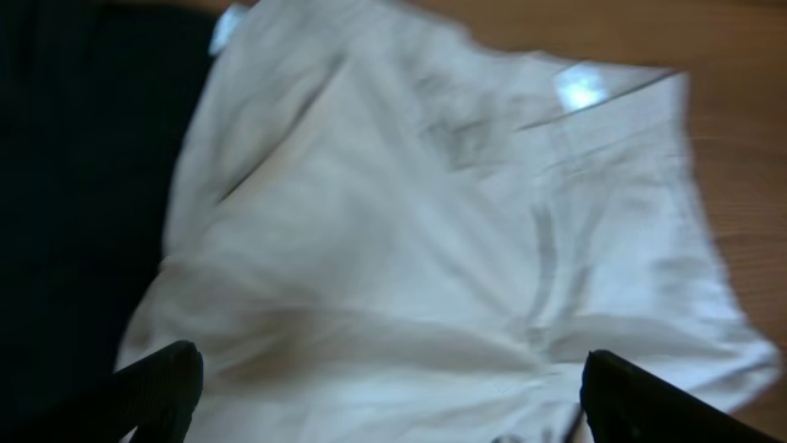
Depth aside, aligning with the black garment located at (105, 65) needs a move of 20.6 centimeters left and 4.9 centimeters up.
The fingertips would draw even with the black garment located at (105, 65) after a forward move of 23.0 centimeters.
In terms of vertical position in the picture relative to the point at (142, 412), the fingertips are further up.
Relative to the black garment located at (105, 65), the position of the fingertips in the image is lower.
